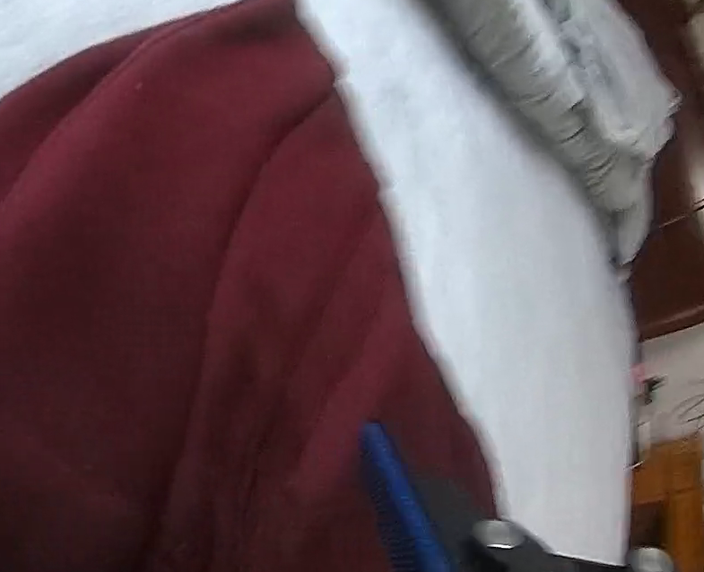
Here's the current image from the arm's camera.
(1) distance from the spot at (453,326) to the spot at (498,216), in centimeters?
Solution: 23.1
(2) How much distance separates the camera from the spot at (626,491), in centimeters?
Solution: 110.0
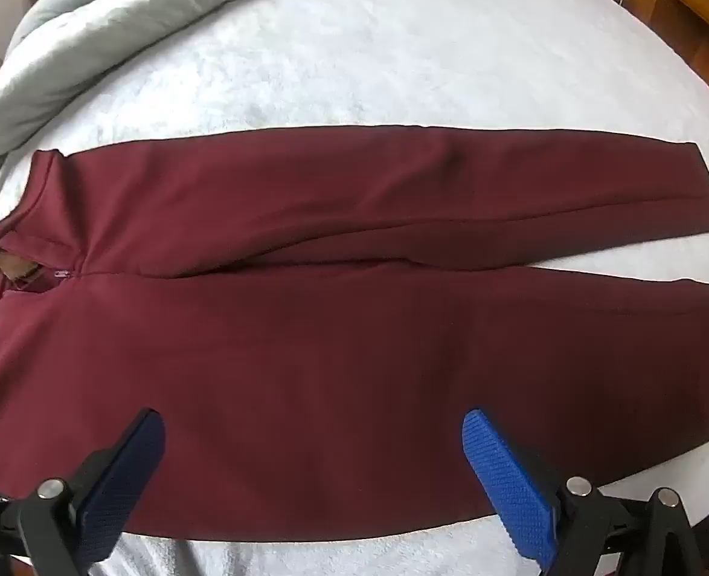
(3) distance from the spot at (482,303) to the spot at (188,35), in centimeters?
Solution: 61.7
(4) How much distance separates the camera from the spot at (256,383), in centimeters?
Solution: 20.5
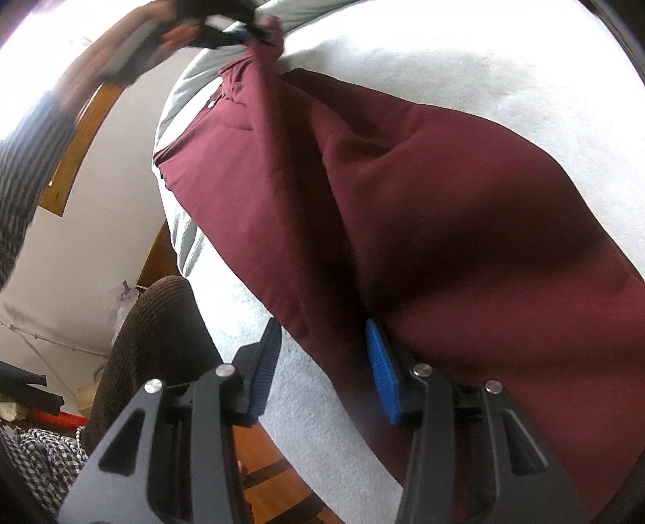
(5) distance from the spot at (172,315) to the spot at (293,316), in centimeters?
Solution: 17.8
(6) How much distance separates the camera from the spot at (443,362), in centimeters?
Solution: 9.7
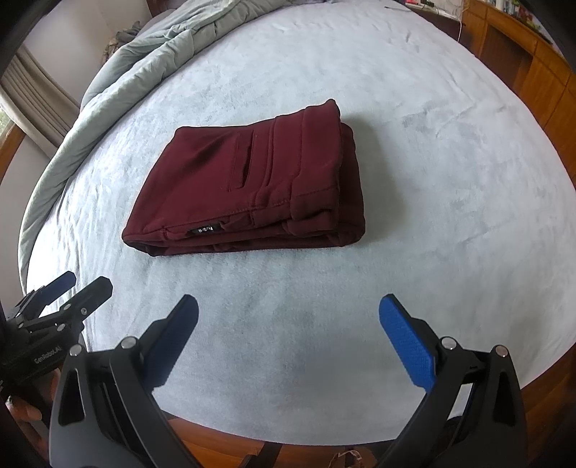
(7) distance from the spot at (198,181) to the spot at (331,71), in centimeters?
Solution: 36.2
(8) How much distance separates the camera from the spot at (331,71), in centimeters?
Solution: 36.0
